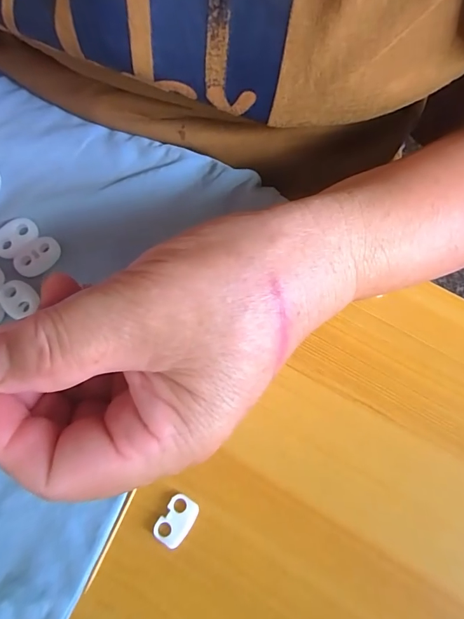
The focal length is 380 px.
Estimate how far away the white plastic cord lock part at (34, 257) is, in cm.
18.5
